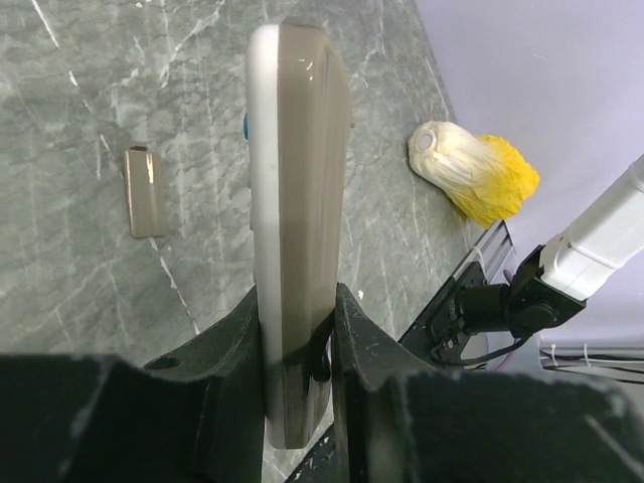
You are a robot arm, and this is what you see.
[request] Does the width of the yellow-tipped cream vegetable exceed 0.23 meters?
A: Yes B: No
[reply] B
